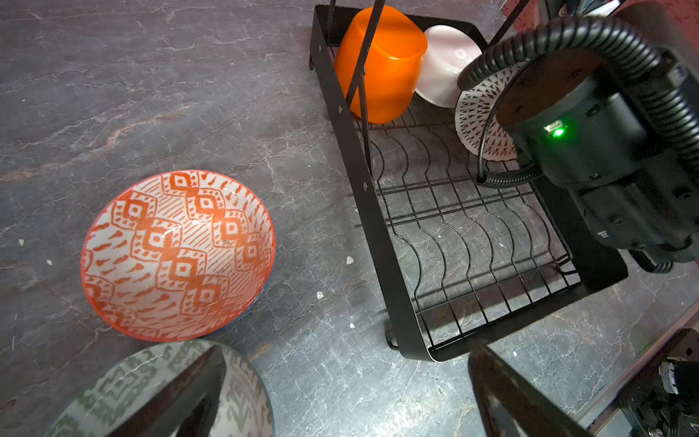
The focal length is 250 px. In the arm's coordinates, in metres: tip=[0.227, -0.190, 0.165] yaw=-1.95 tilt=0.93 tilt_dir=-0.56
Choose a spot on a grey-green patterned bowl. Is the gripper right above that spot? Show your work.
Grey-green patterned bowl: pixel (115, 396)
Where the gripper would land: (304, 349)
Gap right in the picture: about -0.118 m
Gap up in the picture: about -0.021 m
Picture right, in the arm's axes = (cos(yaw), sin(yaw)) = (cos(-1.95), sin(-1.95)) = (-0.370, -0.929)
Picture up, in the arm's axes = (-sin(yaw), cos(yaw)) = (0.929, -0.370)
Move = gap right * picture right + gap up * picture up = -0.118 * (-0.370, -0.929) + (-0.021) * (0.929, -0.370) = (0.024, 0.117) m
Goal = tip + move = (0.227, -0.190) + (0.024, 0.117) = (0.251, -0.073) m
Length of the move = sqrt(0.024^2 + 0.117^2) = 0.119 m
Lined up (within 0.02 m)? 0.119 >= 0.02, so no
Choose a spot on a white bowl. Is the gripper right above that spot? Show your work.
White bowl: pixel (452, 52)
Where the gripper would land: (304, 349)
Gap right in the picture: about 0.173 m
Gap up in the picture: about 0.343 m
Picture right, in the arm's axes = (cos(yaw), sin(yaw)) = (cos(-1.95), sin(-1.95)) = (-0.370, -0.929)
Picture up, in the arm's axes = (-sin(yaw), cos(yaw)) = (0.929, -0.370)
Move = gap right * picture right + gap up * picture up = 0.173 * (-0.370, -0.929) + 0.343 * (0.929, -0.370) = (0.255, -0.288) m
Goal = tip + move = (0.227, -0.190) + (0.255, -0.288) = (0.482, -0.478) m
Length of the move = sqrt(0.255^2 + (-0.288)^2) = 0.385 m
Lined up (within 0.02 m)? 0.385 >= 0.02, so no
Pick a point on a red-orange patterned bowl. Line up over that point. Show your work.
Red-orange patterned bowl: pixel (178, 260)
Where the gripper would land: (304, 349)
Gap right in the picture: about -0.115 m
Gap up in the picture: about 0.066 m
Picture right, in the arm's axes = (cos(yaw), sin(yaw)) = (cos(-1.95), sin(-1.95)) = (-0.370, -0.929)
Picture up, in the arm's axes = (-sin(yaw), cos(yaw)) = (0.929, -0.370)
Move = gap right * picture right + gap up * picture up = -0.115 * (-0.370, -0.929) + 0.066 * (0.929, -0.370) = (0.104, 0.082) m
Goal = tip + move = (0.227, -0.190) + (0.104, 0.082) = (0.331, -0.108) m
Length of the move = sqrt(0.104^2 + 0.082^2) = 0.132 m
Lined up already (within 0.02 m)? 0.132 >= 0.02, so no
